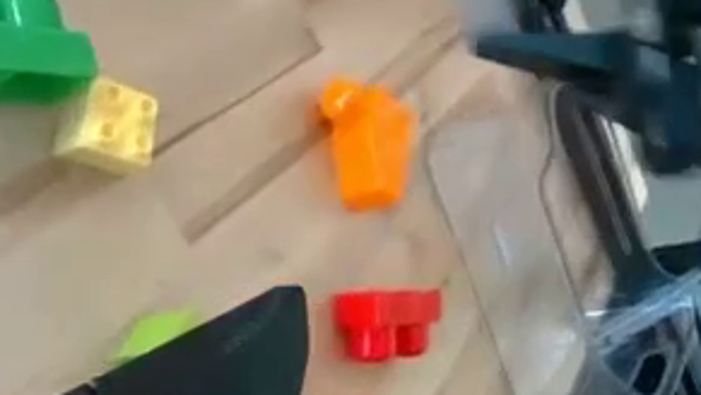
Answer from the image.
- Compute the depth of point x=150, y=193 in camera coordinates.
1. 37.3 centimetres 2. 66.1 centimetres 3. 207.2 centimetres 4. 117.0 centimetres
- 1. 37.3 centimetres
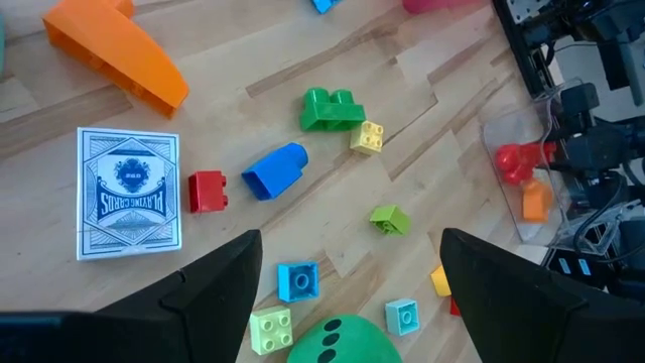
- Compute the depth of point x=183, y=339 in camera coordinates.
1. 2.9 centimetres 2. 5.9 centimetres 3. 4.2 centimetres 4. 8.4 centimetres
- 2. 5.9 centimetres
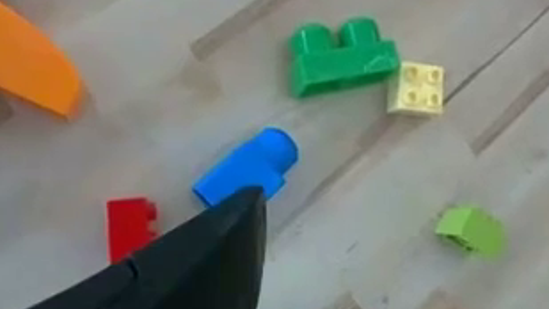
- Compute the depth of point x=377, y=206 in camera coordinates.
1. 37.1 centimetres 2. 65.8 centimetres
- 1. 37.1 centimetres
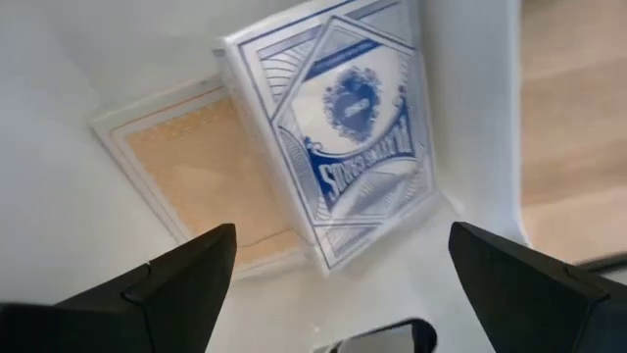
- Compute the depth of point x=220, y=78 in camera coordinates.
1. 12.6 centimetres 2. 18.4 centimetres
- 1. 12.6 centimetres
